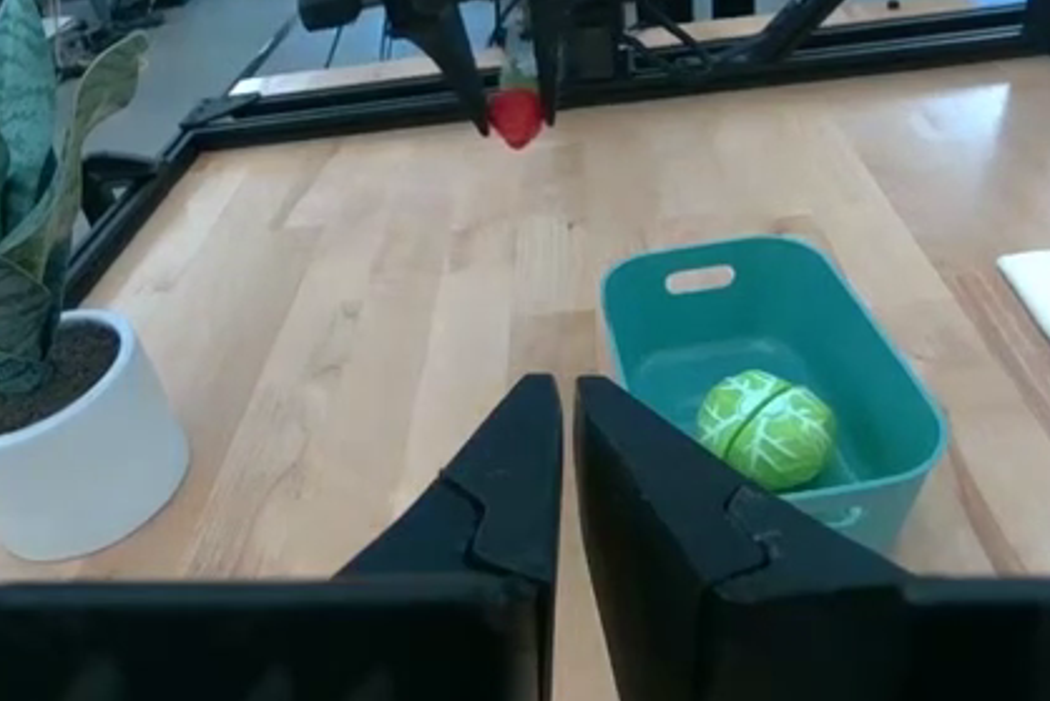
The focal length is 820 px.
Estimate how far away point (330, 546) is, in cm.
35.2
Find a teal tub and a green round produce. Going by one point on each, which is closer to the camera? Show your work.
Teal tub: pixel (767, 315), depth: about 40.2 cm
Green round produce: pixel (767, 423), depth: about 31.7 cm
Compare the depths: 31.7 < 40.2
Answer: green round produce
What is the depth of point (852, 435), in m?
0.34
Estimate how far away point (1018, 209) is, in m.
0.48
